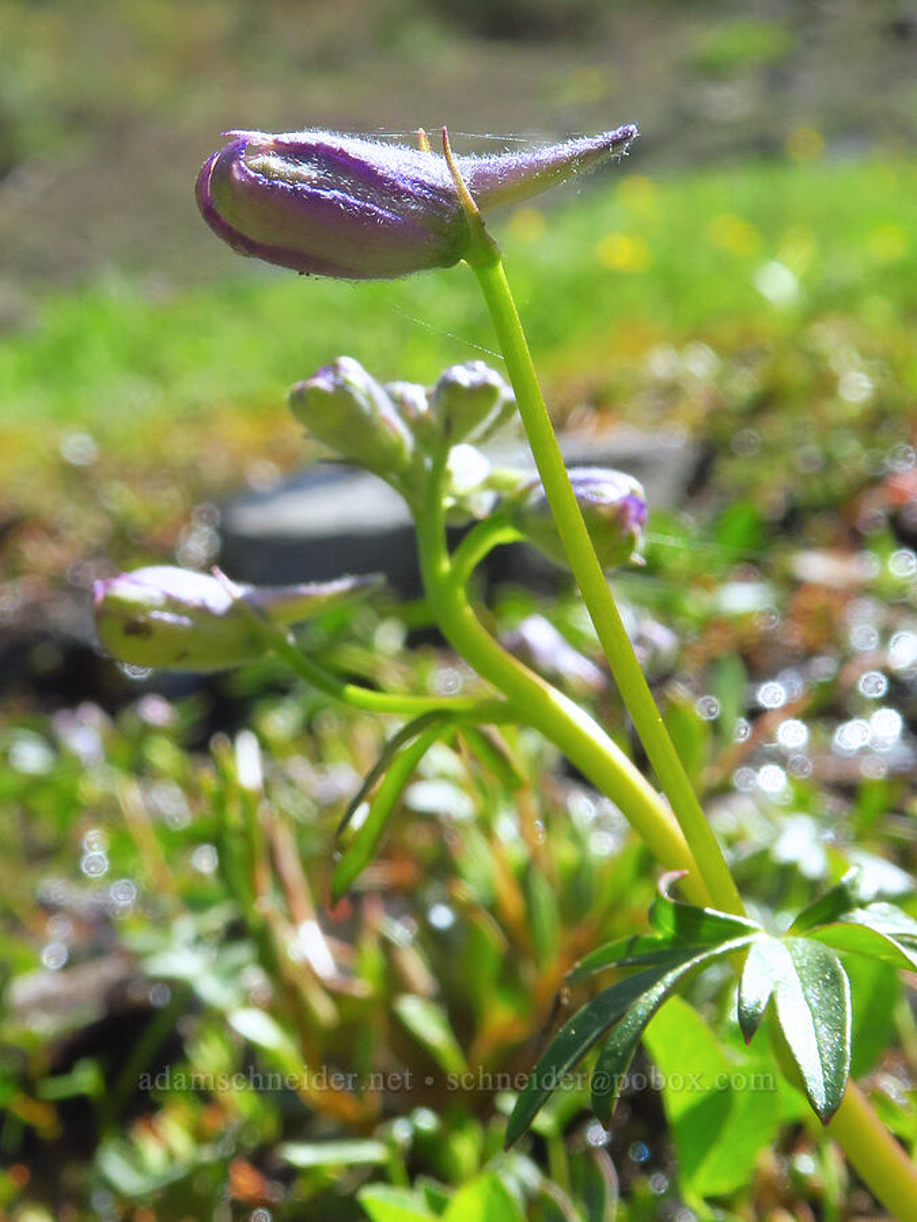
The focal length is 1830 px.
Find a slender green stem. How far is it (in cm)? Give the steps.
Location: (598, 589)
Edge pixels: (478, 264), (728, 910)
Span in pixels = √((728 - 478)² + (910 - 264)²) = 693 px
Physical span ≈ 4.0 cm
Distance = focal length × physical span / span in pixels = 1830 × 4.0 / 693 = 10.6 cm
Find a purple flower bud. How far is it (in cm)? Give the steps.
Location: (367, 198)
Edge pixels: (204, 211), (624, 150)
Span in pixels = √((624 - 204)² + (211 - 150)²) = 424 px
Physical span ≈ 2.4 cm
Distance = focal length × physical span / span in pixels = 1830 × 2.4 / 424 = 10.4 cm
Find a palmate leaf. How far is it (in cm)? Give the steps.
Location: (602, 1024)
Edge pixels: (507, 1124), (746, 937)
Span in pixels = √((746 - 507)² + (1124 - 937)²) = 303 px
Physical span ≈ 1.7 cm
Distance = focal length × physical span / span in pixels = 1830 × 1.7 / 303 = 10.3 cm
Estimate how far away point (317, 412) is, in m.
0.116
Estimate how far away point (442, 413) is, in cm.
11.8
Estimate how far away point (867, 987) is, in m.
0.136
